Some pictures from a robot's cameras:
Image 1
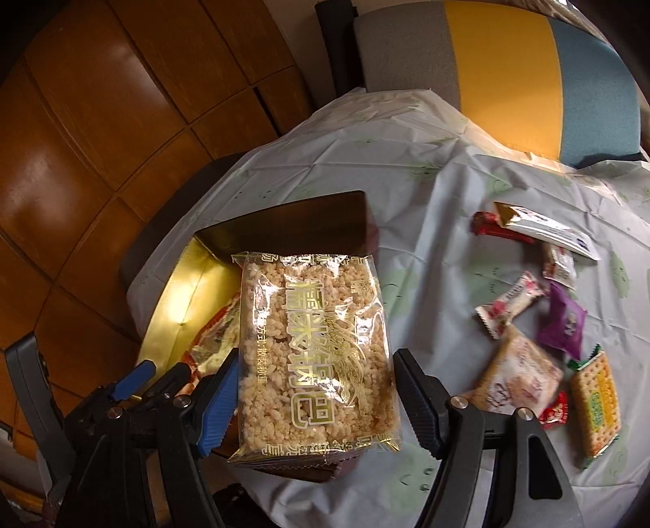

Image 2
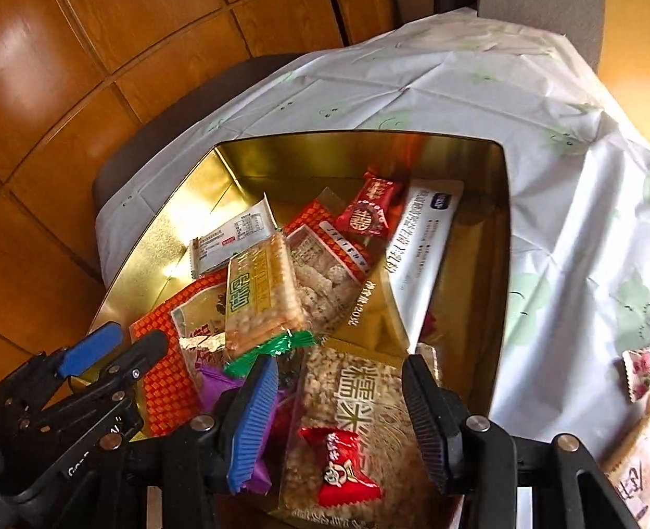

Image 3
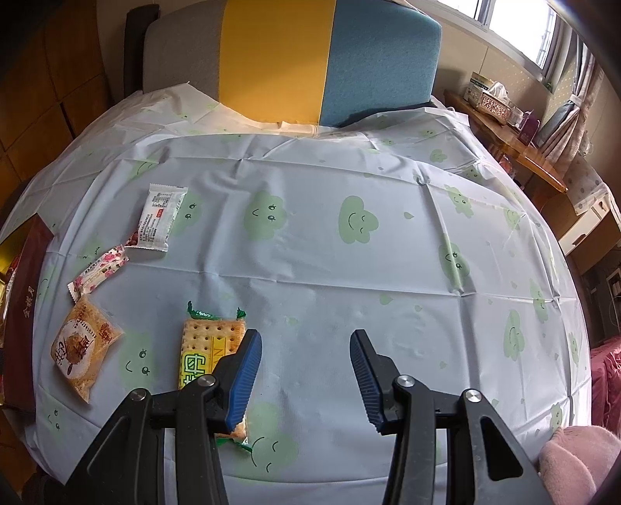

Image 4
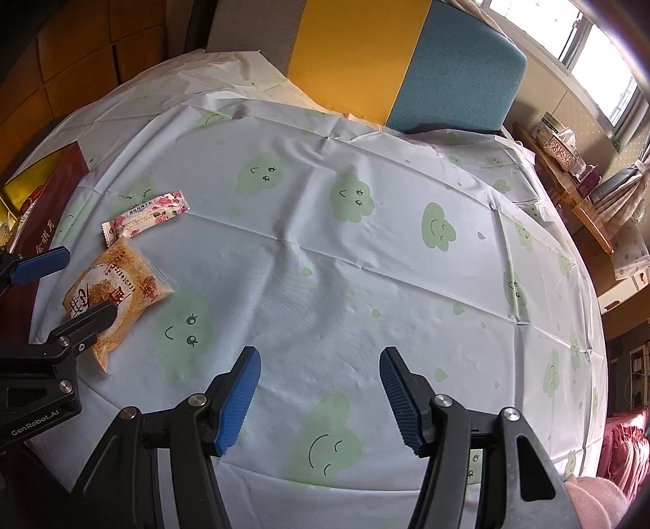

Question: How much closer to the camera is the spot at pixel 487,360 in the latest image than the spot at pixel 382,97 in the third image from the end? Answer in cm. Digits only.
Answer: 18.1

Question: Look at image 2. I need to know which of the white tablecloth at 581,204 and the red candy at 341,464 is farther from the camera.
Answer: white tablecloth

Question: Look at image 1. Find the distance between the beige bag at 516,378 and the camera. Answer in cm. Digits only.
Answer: 13.1

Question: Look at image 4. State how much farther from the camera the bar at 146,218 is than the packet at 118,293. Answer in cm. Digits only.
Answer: 3.6

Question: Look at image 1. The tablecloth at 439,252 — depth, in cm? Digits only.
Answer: 23.6

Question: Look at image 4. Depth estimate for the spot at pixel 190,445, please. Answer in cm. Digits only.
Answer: 5.1

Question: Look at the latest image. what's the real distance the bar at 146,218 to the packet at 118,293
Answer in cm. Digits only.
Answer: 7.0

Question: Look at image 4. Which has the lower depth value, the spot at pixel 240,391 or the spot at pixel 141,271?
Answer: spot at pixel 240,391

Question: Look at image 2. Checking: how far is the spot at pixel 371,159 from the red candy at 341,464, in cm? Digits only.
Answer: 22.4

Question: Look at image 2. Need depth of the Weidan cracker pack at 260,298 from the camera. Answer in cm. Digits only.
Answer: 18.4

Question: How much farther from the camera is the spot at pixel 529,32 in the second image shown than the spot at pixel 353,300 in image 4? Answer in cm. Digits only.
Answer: 27.2

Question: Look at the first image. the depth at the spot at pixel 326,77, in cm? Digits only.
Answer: 100.3

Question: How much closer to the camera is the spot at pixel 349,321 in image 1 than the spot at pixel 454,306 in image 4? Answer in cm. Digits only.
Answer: 8.5

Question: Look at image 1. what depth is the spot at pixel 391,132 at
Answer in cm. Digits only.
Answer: 41.5

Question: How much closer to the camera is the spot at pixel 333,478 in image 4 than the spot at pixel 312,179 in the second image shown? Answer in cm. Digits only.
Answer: 17.0

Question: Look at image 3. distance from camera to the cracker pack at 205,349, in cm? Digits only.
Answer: 15.1

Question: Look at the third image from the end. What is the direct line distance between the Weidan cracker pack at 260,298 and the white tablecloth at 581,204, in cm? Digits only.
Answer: 24.5

